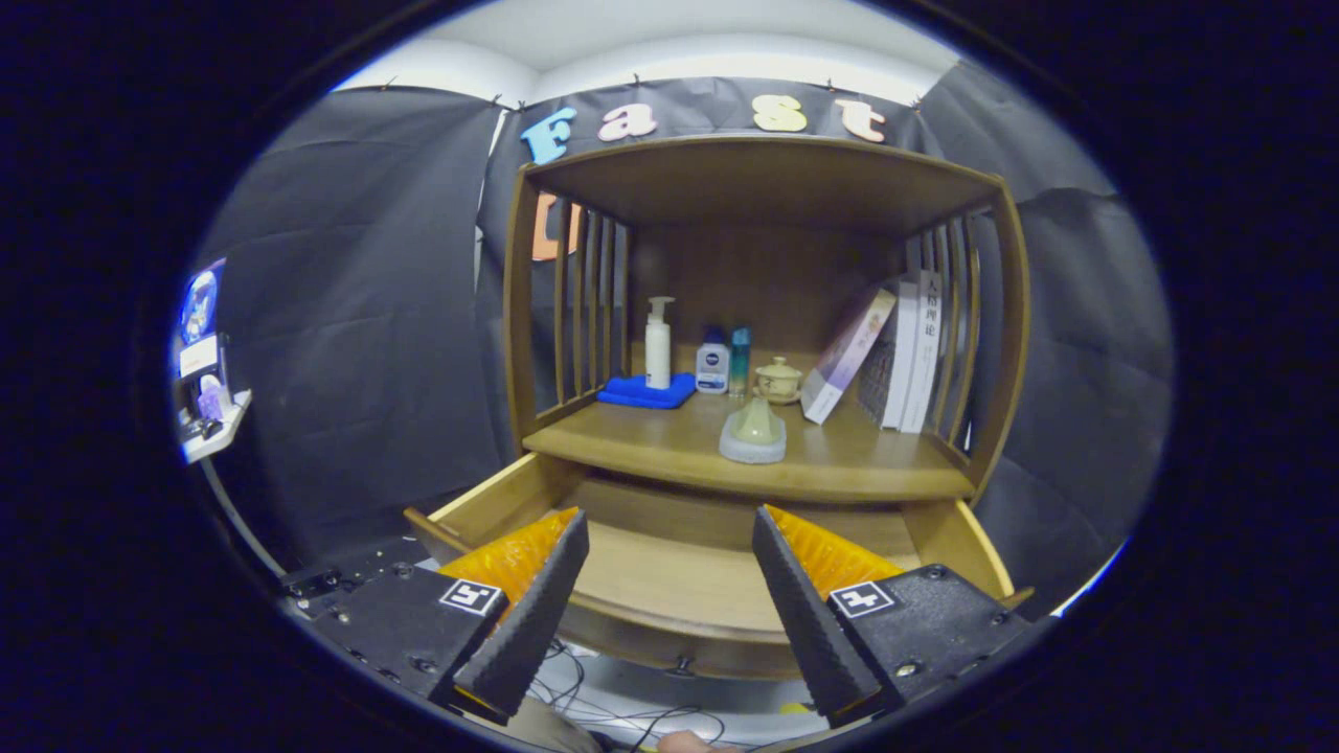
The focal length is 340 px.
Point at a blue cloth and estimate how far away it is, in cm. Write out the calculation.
Location: (625, 390)
Opposite edges: (597, 393), (694, 390)
Span in the image = sqrt((694 - 597)**2 + (393 - 390)**2) = 97 px
Real span ~ 16.5 cm
Depth = focal length * real span / span in the image = 340 * 16.5 / 97 = 57.8 cm
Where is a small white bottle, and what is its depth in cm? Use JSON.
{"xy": [713, 354], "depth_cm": 60.0}
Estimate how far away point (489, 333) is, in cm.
104.6
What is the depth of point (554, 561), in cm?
9.3
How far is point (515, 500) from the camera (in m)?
0.336
